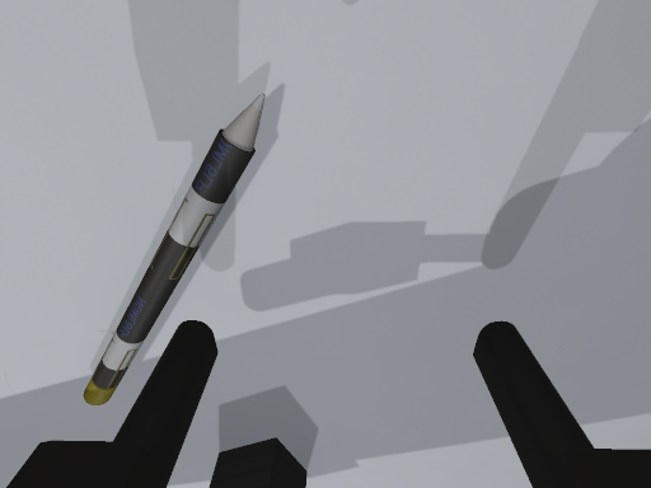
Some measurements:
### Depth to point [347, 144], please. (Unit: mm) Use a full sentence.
The distance from the camera to point [347, 144] is 89 mm.

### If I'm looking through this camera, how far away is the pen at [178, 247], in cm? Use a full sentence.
The z-distance from the camera to the pen at [178, 247] is 9.4 cm.

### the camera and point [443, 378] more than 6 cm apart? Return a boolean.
true

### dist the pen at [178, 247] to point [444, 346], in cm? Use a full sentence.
The pen at [178, 247] and point [444, 346] sit about 9.8 cm from each other.

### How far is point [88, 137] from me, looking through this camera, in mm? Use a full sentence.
The depth of point [88, 137] is 89 mm.

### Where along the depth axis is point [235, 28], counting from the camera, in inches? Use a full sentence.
In camera coordinates, point [235, 28] has a depth of 3.0 in.

